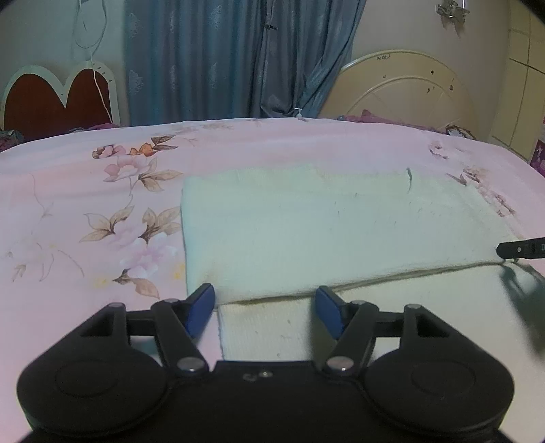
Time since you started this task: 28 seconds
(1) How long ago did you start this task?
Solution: I started this task 28 seconds ago.
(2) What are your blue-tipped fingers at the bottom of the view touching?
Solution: The edge of a pale cloth
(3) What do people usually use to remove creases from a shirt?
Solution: A clothes iron
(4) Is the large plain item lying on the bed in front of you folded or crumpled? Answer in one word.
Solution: Folded
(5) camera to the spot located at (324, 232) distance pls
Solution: Approx. 21.5 centimeters.
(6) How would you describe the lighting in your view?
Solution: Bright, soft indoor light
